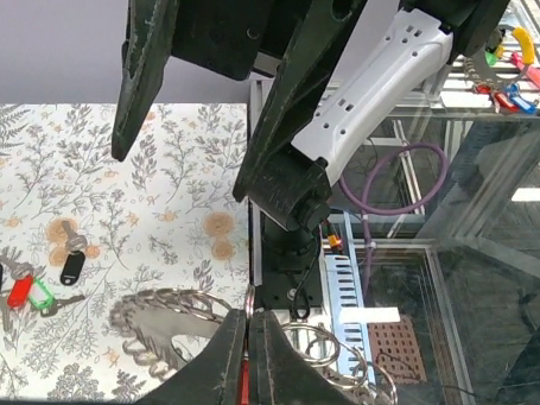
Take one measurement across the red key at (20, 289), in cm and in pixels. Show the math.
True span ≈ 4.2 cm
Edge pixels: (12, 308), (27, 275)
Span in pixels = √((27 − 12)² + (308 − 275)²) = 36 px
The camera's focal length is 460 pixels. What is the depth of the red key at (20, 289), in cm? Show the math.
Distance = focal length × true span ÷ span in pixels = 460 × 4.2 ÷ 36 = 53.7 cm
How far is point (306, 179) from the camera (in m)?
0.454
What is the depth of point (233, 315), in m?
0.136
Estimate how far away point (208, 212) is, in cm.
61.6
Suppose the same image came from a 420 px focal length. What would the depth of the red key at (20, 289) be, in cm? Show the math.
Distance = focal length × true span ÷ span in pixels = 420 × 4.2 ÷ 36 = 49.0 cm
